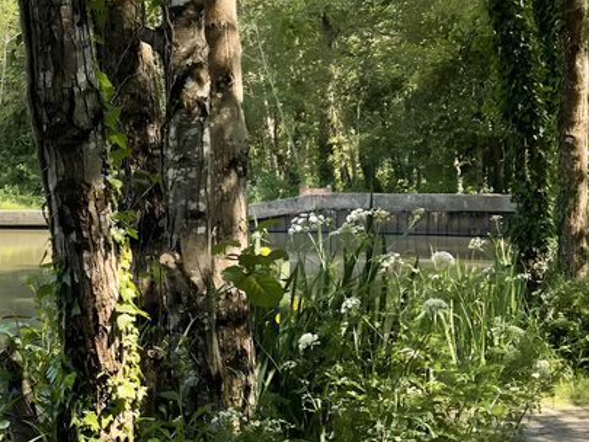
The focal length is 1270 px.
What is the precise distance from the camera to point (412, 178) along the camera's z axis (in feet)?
99.1

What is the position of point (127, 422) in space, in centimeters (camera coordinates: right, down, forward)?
(-54, 65, 408)

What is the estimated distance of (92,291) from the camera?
3.94 meters

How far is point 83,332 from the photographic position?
3.95m

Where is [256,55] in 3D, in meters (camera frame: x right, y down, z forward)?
(-0.98, -4.23, 32.71)

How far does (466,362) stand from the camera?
7145mm

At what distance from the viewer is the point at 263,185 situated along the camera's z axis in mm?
32503

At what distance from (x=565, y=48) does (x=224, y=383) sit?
5901 millimetres

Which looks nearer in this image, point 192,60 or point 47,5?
point 47,5

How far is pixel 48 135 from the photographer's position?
3.84 m

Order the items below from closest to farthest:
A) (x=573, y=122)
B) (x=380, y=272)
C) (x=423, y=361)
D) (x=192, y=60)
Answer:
(x=192, y=60) < (x=423, y=361) < (x=380, y=272) < (x=573, y=122)

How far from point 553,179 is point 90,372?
843cm

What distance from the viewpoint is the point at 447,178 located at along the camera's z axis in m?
29.5

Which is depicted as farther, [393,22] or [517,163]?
[393,22]

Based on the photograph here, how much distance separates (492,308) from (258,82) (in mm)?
24952

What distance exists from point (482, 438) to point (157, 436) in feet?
5.92

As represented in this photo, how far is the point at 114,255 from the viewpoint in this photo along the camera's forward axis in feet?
13.2

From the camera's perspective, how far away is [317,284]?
724cm

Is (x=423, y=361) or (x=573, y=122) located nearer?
(x=423, y=361)

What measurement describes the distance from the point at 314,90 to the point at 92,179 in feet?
97.4

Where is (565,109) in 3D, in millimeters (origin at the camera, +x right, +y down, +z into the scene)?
(2104, -875, 10331)

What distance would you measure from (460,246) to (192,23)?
20125mm

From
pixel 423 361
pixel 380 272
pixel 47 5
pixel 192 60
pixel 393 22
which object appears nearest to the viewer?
pixel 47 5
